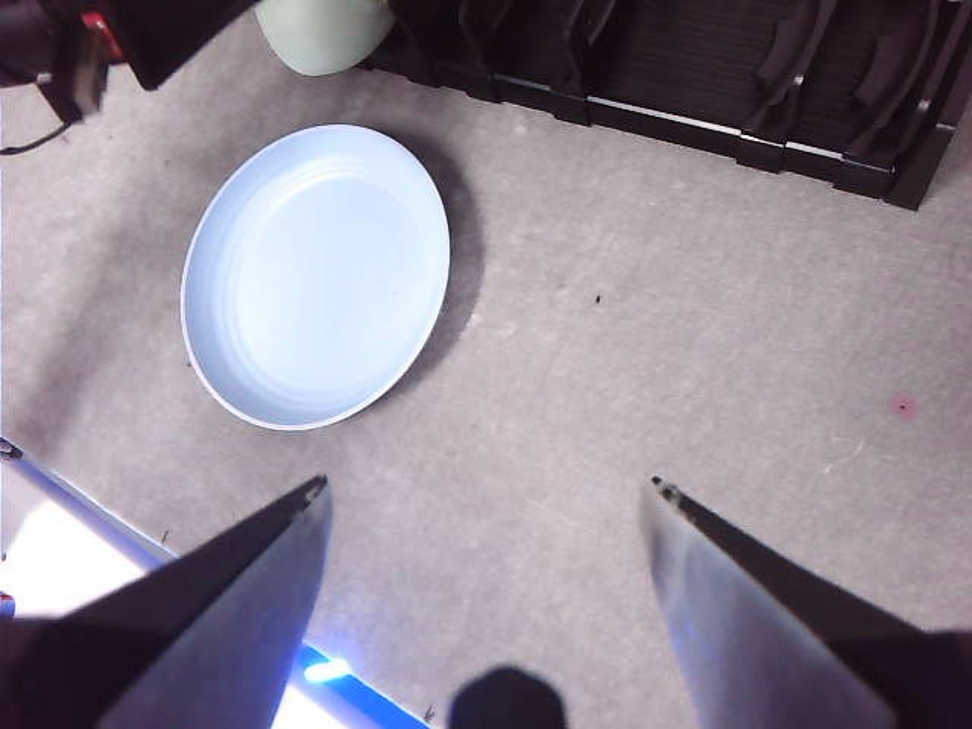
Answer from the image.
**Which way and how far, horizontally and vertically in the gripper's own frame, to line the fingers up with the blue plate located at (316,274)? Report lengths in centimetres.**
12.1 centimeters left / 3.9 centimeters down.

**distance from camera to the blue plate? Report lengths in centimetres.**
46.2 centimeters.

